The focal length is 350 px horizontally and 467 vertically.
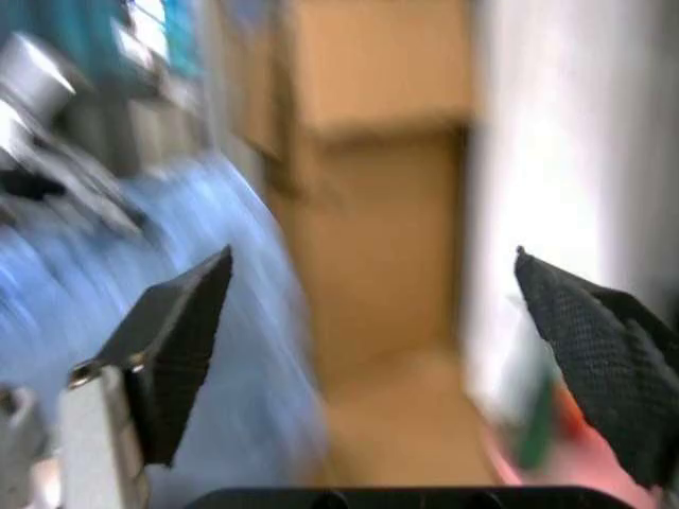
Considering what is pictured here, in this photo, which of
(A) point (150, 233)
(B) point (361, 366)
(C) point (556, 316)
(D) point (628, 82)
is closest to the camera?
(C) point (556, 316)

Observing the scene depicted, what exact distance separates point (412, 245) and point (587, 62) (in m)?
0.35

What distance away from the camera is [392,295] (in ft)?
2.29

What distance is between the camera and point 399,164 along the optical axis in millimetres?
641

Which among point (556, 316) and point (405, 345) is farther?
point (405, 345)

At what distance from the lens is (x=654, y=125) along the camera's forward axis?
18.74 inches

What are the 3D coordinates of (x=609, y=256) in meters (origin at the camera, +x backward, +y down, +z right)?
(-0.487, 0.000, 0.396)

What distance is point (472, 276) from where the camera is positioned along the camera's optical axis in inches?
25.50

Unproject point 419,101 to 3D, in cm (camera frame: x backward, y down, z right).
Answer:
(-57.0, -19.4, 14.1)

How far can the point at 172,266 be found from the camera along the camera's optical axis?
311 mm

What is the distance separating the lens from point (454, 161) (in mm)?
676

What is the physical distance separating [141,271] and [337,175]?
0.37 metres

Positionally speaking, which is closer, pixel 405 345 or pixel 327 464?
pixel 327 464

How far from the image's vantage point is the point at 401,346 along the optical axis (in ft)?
2.40

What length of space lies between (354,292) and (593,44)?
0.46 meters

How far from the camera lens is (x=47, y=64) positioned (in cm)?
27.4

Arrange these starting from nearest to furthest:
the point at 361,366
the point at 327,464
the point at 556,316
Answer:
the point at 556,316 < the point at 327,464 < the point at 361,366

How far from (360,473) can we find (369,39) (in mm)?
525

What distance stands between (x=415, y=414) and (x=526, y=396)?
0.20m

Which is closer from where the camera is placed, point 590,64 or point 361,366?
point 590,64

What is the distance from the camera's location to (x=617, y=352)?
0.257 ft

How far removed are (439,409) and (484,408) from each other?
7.7 cm

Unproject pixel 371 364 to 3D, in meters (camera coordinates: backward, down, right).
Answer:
(-0.715, 0.169, 0.076)
